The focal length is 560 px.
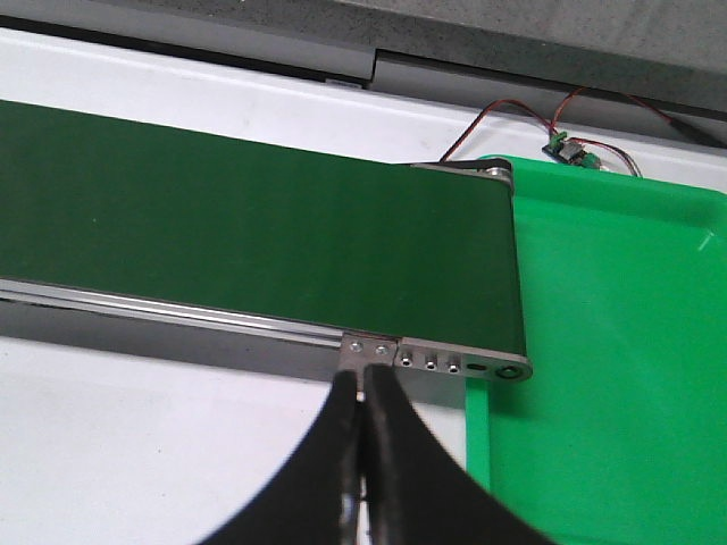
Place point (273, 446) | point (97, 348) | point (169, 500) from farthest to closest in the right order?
point (97, 348) > point (273, 446) > point (169, 500)

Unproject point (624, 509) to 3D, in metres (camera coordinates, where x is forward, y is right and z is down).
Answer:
(0.341, 0.160, 0.151)

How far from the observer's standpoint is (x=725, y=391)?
1.321ft

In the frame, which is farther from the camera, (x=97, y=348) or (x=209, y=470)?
(x=97, y=348)

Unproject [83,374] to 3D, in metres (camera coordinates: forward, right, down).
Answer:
(0.357, -0.175, 0.073)

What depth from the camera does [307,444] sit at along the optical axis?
83 mm

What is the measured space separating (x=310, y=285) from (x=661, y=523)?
25.5cm

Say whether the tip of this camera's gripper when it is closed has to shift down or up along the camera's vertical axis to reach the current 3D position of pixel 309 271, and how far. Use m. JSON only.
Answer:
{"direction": "up", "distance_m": 0.024}

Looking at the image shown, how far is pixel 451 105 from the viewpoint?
0.58 meters

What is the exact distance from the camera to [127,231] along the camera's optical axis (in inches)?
13.64

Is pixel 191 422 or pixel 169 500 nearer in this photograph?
pixel 169 500

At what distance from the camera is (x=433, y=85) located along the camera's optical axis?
1.886 feet

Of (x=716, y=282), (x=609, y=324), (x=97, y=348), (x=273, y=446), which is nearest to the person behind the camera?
(x=273, y=446)

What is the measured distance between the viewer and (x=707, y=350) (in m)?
0.42

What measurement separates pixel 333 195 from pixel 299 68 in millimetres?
251

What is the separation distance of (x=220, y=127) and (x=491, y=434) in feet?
1.16

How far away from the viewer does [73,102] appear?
0.51 m

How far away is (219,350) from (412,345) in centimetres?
13.3

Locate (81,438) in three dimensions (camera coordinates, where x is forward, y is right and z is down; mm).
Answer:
(332, -164, 106)

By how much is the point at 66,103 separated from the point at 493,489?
1.561 feet

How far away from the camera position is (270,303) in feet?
1.08

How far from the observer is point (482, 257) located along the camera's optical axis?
14.57 inches

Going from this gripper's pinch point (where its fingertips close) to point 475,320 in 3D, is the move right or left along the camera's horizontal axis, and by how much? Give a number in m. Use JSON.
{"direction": "right", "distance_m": 0.067}

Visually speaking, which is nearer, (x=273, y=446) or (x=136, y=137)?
(x=273, y=446)

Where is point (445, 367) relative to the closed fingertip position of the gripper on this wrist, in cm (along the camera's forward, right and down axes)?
(21.3, 4.8, 3.2)

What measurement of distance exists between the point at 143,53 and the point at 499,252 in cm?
42.0

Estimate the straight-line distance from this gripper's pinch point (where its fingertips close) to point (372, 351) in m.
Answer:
0.21
